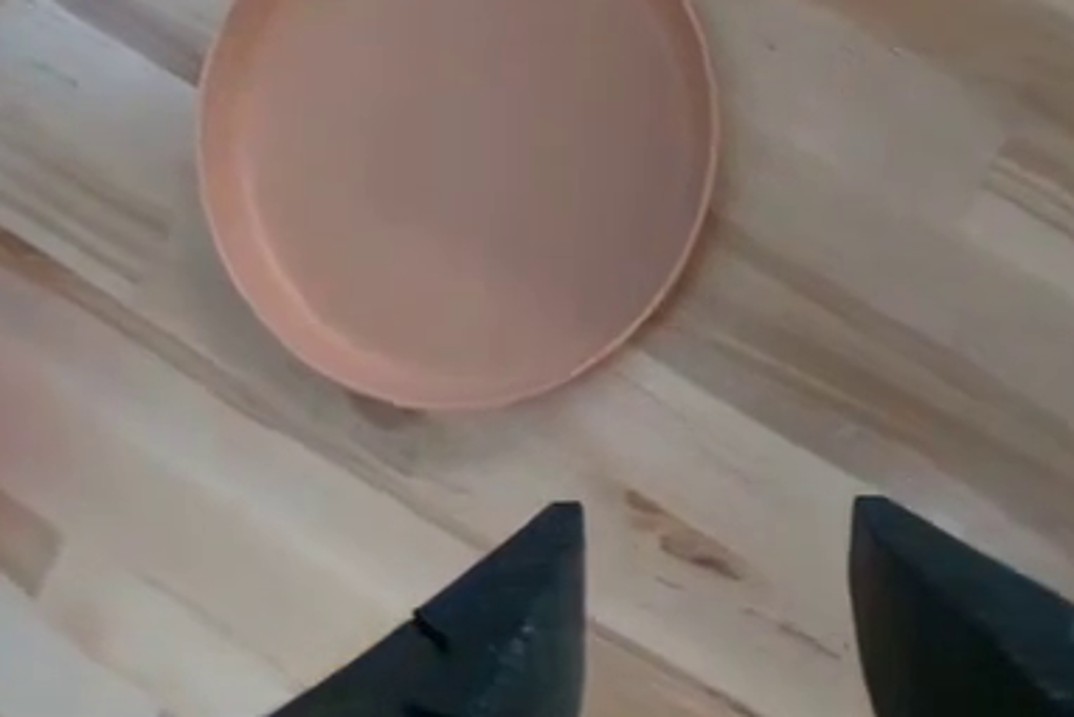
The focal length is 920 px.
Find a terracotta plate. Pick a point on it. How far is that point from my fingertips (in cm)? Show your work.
Where the fingertips would meet: pixel (723, 540), depth ≈ 10.9 cm
Terracotta plate: pixel (459, 113), depth ≈ 32.9 cm
Forward = object depth - fingertip depth = 32.9 - 10.9 = 22.0 cm
Right of the fingertips ≈ -7.4 cm
Down from the fingertips ≈ -11.6 cm
Distance = √(forward² + right² + down²) = √(22.0² + (-7.4)² + (-11.6)²) = 25.9 cm
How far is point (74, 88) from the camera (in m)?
0.354
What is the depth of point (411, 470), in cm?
34.0
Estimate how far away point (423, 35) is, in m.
0.329
